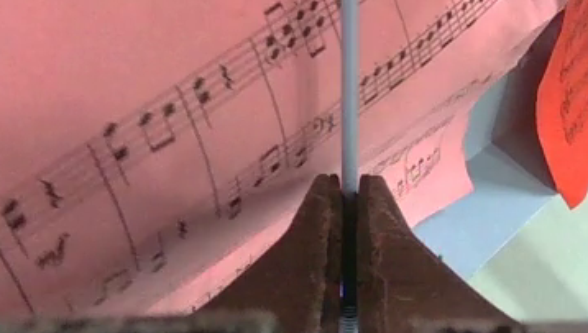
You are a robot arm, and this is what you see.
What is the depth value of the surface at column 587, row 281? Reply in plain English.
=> The depth of the surface at column 587, row 281 is 81.3 centimeters.
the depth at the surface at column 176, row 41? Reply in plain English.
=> Seen from the camera, the surface at column 176, row 41 lies at a depth of 11.4 centimeters.
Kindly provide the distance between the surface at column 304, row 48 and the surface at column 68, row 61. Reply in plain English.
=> The surface at column 304, row 48 and the surface at column 68, row 61 are 4.7 centimeters apart.
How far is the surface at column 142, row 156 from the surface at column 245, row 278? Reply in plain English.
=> The estimated distance from the surface at column 245, row 278 to the surface at column 142, row 156 is 3.5 centimeters.
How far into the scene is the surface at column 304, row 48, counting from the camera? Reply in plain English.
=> The camera sees the surface at column 304, row 48 at a depth of 13.5 centimeters.
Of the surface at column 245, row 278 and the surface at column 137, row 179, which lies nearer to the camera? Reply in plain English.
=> Of the surface at column 245, row 278 and the surface at column 137, row 179, the lower depth value goes to the surface at column 245, row 278.
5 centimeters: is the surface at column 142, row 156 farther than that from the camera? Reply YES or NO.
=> YES
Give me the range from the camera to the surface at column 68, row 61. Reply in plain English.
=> From the lens, the surface at column 68, row 61 is about 10.3 centimeters away.
